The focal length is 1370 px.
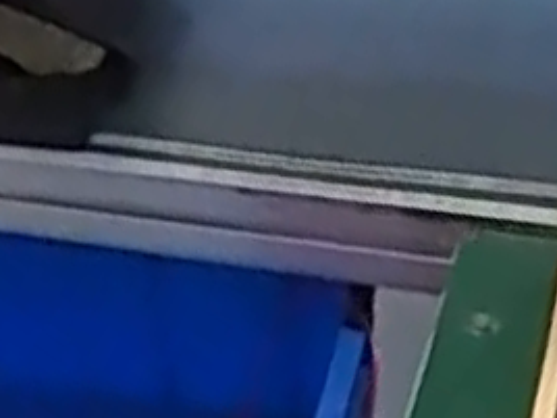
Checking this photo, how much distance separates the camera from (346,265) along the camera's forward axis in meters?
0.825

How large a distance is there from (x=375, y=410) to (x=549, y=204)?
0.168 m

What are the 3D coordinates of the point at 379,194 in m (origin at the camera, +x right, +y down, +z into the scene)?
(0.058, -0.009, 0.805)

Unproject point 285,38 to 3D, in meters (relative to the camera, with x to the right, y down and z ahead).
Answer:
(0.006, -0.138, 1.117)

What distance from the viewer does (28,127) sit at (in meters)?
0.875

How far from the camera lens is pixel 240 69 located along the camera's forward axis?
111.5 centimetres

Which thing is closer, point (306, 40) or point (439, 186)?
point (439, 186)

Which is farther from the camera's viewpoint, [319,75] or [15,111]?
[319,75]

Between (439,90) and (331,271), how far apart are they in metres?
0.248

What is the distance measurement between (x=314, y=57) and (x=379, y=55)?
0.056 metres

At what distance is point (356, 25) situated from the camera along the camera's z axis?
110.0 cm

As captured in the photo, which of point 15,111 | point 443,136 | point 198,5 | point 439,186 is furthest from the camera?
point 198,5

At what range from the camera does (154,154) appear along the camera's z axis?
0.839 meters

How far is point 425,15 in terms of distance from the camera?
108.3 cm

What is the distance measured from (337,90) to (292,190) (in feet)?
0.900

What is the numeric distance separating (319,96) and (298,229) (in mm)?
277

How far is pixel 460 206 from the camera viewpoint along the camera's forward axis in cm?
79.2

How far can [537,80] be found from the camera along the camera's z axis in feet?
3.227

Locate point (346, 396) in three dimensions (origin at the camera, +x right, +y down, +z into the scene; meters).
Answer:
(0.039, 0.109, 0.814)

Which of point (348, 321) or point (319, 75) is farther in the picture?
point (319, 75)

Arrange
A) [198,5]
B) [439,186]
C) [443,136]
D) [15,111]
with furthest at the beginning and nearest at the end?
[198,5] → [443,136] → [15,111] → [439,186]

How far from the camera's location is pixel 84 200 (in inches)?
33.88

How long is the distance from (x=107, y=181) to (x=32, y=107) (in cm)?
8.1
